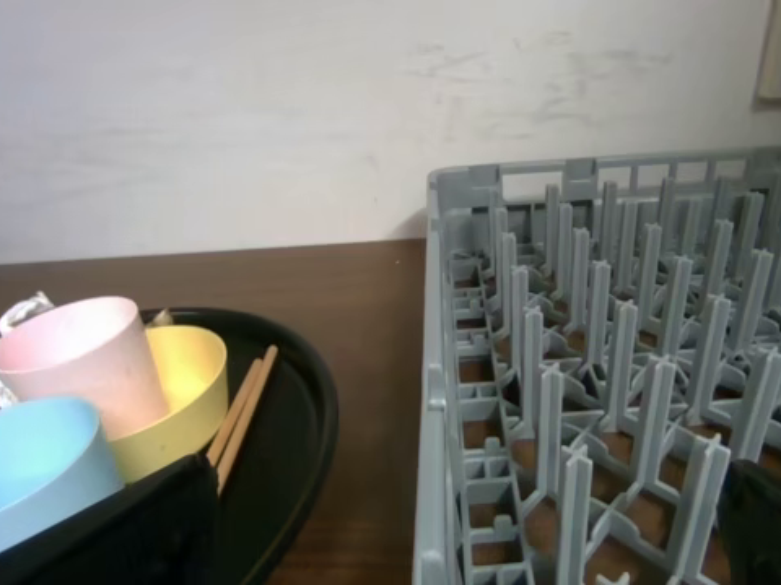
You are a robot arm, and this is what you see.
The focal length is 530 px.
**From the camera's view, to reach the bowl near (31, 454), which way must the shallow black tray near (280, 470) travel horizontally?**
Left.

**Does the gripper undershoot the bowl near (31, 454) with its fingertips when it advances 0.08 m in its pointing direction?**
Yes.

